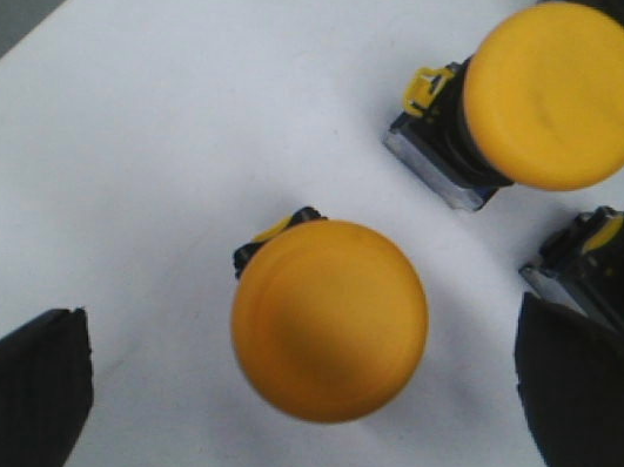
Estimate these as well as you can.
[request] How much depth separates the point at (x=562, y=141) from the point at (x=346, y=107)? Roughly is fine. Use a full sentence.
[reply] The depth offset of the point at (x=346, y=107) relative to the point at (x=562, y=141) is 3 inches.
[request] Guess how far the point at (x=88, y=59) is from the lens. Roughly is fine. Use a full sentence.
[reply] The distance between the camera and the point at (x=88, y=59) comes out to 7 inches.
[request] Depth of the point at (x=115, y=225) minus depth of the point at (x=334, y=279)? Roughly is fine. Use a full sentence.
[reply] The distance from the camera to the point at (x=115, y=225) exceeds that to the point at (x=334, y=279) by 3 inches.
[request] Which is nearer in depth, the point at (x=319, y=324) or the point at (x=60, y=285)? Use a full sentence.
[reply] Of the point at (x=319, y=324) and the point at (x=60, y=285), the camera is closer to the point at (x=319, y=324).
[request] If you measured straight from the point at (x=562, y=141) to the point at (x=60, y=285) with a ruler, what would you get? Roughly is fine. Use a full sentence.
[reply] The segment joining the point at (x=562, y=141) and the point at (x=60, y=285) has a length of 6 inches.
